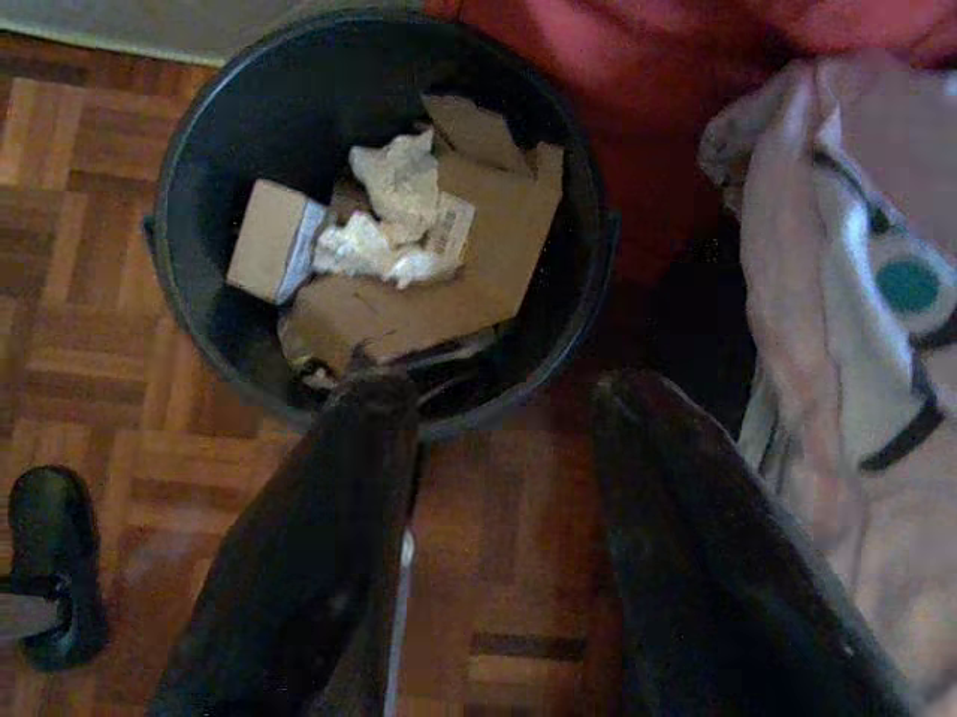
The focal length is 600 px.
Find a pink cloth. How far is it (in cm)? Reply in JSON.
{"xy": [838, 344], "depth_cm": 30.8}
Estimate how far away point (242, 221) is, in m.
0.460
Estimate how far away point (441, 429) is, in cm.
36.6
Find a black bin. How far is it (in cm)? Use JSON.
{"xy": [211, 320], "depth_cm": 39.3}
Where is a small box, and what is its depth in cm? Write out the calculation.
Location: (272, 241)
Edges: (261, 297), (293, 190)
Span in the image = sqrt((293 - 261)^2 + (297 - 190)^2) = 112 px
Real span: about 8.2 cm
Distance = focal length * real span / span in the image = 600 * 8.2 / 112 = 43.9 cm
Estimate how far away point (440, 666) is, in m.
0.620
